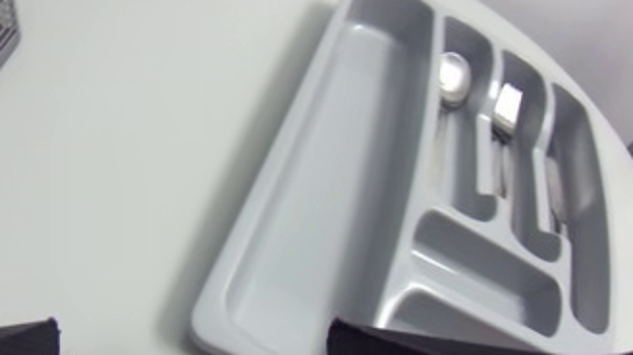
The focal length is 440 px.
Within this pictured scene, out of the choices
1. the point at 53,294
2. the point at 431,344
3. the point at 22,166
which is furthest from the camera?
the point at 22,166

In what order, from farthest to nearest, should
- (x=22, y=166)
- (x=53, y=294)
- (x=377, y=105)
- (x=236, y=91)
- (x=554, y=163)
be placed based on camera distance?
1. (x=554, y=163)
2. (x=377, y=105)
3. (x=236, y=91)
4. (x=22, y=166)
5. (x=53, y=294)

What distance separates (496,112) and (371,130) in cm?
14.3

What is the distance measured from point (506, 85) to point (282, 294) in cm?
31.8

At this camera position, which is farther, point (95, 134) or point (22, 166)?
point (95, 134)

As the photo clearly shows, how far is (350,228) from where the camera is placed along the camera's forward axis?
0.917 ft

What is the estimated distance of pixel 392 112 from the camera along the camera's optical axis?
0.36 meters

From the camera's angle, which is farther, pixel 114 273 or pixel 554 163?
pixel 554 163

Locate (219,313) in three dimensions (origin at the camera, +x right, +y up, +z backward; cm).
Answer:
(-4.3, -6.2, -18.8)

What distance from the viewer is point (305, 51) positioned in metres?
0.38

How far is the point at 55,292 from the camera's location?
0.19 metres

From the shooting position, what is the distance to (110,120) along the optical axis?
269 millimetres

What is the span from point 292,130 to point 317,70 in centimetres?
5.5

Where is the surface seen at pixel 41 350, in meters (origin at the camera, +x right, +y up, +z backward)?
(-0.059, -0.038, -0.077)

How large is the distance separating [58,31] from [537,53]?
0.61m

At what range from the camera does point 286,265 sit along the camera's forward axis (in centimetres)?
24.9

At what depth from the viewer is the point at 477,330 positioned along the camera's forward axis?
237 mm

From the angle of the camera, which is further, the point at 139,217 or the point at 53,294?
the point at 139,217

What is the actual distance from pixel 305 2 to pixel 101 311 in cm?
35.3

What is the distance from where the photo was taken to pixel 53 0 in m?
0.33

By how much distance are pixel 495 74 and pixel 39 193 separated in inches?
14.67

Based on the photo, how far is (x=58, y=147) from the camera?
9.61 inches

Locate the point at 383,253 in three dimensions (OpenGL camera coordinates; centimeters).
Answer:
(3.9, -4.2, -24.5)
